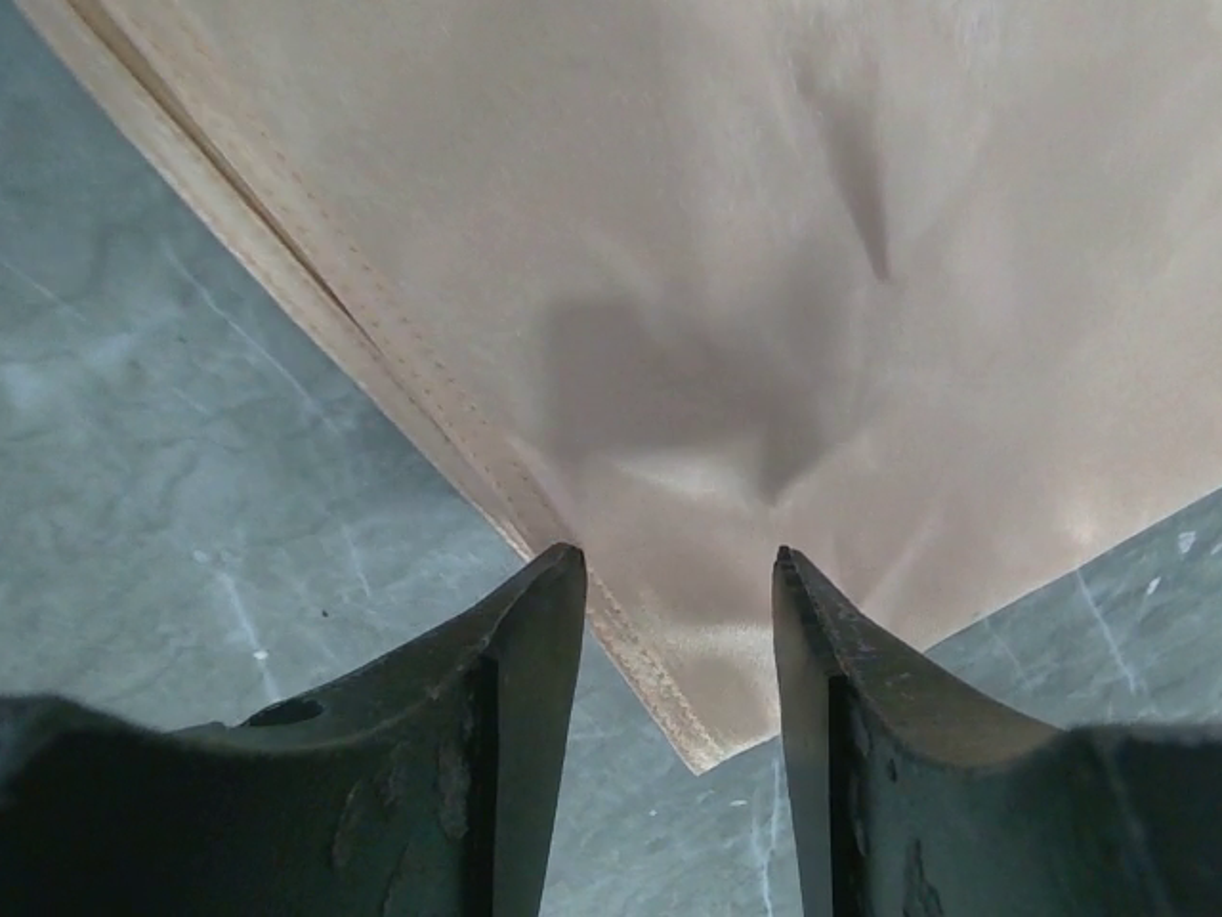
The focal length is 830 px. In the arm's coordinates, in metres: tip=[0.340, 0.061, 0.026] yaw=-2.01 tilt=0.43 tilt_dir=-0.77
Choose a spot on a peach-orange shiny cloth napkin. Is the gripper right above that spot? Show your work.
Peach-orange shiny cloth napkin: pixel (877, 281)
Spot straight below the gripper: (668, 518)
Error right in the picture: about 0.038 m
Error up in the picture: about 0.046 m
Picture right, in the arm's axes = (cos(yaw), sin(yaw)) = (cos(-2.01), sin(-2.01)) = (-0.425, -0.905)
Picture up, in the arm's axes = (-sin(yaw), cos(yaw)) = (0.905, -0.425)
Move = error right * picture right + error up * picture up = 0.038 * (-0.425, -0.905) + 0.046 * (0.905, -0.425) = (0.025, -0.054) m
New position = tip + move = (0.340, 0.061) + (0.025, -0.054) = (0.365, 0.007) m
Length of the move = sqrt(0.025^2 + (-0.054)^2) = 0.060 m
Lined up (within 0.02 m)? 0.060 >= 0.02, so no
